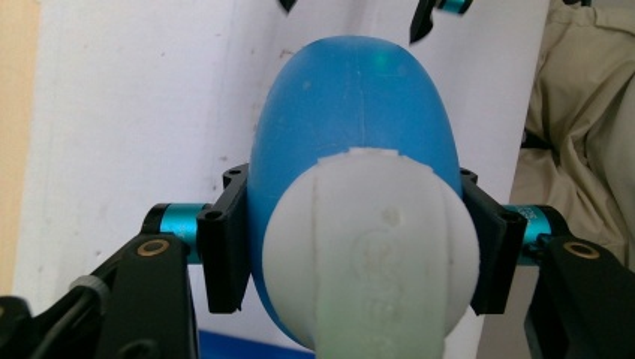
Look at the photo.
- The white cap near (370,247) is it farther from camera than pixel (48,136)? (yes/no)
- No
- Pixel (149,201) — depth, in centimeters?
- 34.0 cm
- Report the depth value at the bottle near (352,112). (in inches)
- 2.9 in
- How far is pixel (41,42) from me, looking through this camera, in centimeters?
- 34.0 cm
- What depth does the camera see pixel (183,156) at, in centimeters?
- 33.5 cm
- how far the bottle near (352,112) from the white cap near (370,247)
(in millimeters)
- 33 mm
